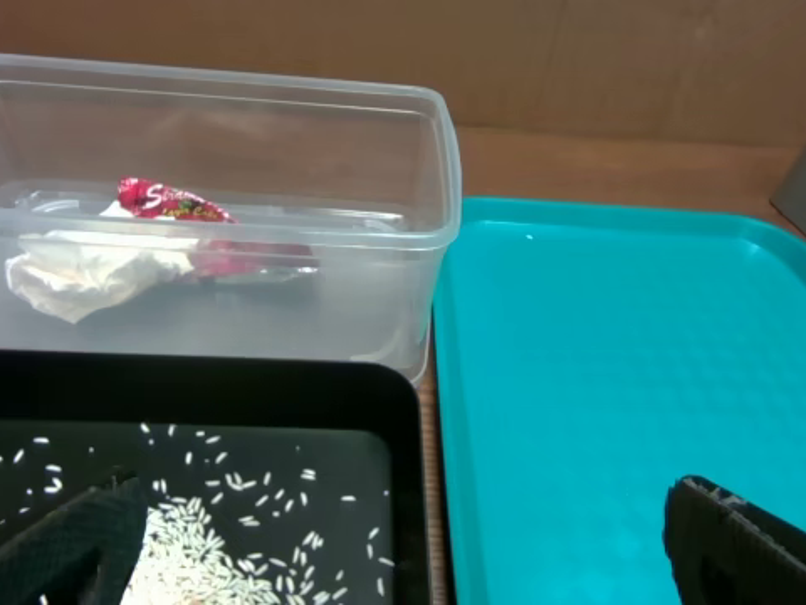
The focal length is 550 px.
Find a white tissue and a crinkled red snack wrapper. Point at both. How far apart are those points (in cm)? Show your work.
White tissue: pixel (79, 271), depth ≈ 26.4 cm
Crinkled red snack wrapper: pixel (229, 263), depth ≈ 24.7 cm
Difference across the image ≈ 7.9 cm
Depth difference = 26.4 - 24.7 = 1.7 cm
Distance = √(difference across the image² + depth difference²) = √(7.9² + 1.7²) = 8.1 cm
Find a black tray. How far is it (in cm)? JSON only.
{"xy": [326, 414], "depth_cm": 27.0}
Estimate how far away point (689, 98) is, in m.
0.582
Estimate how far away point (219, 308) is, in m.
0.264
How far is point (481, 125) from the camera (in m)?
0.598
